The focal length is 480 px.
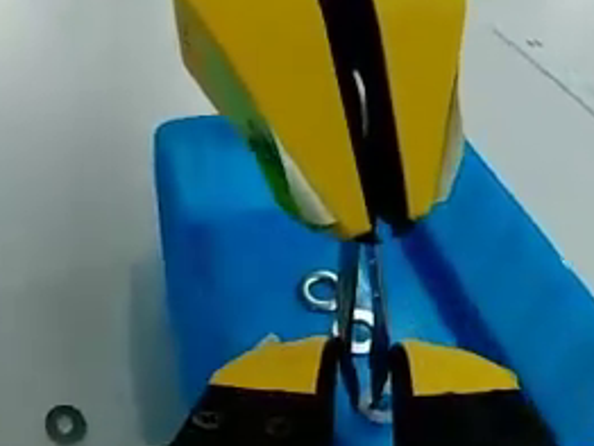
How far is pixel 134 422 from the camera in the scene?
0.500ft

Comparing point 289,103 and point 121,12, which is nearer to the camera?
point 289,103

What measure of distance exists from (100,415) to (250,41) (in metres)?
0.145

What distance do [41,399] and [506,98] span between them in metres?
0.327

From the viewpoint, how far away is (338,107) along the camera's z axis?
0.065 m

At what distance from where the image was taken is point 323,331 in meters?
0.179

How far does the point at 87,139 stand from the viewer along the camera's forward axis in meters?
0.255

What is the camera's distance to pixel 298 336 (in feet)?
0.584

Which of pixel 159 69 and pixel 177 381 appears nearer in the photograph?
pixel 177 381

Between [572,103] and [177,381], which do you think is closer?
[177,381]

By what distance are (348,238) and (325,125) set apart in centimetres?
1.7

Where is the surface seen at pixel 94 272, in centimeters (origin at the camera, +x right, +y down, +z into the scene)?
(-8.7, 2.4, 19.4)

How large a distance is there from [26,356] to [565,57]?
1.467ft

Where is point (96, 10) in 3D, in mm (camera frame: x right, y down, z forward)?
(-191, -183, 380)

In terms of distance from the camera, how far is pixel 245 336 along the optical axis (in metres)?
0.177

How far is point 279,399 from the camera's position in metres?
0.085

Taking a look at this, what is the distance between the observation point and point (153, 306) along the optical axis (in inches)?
7.32
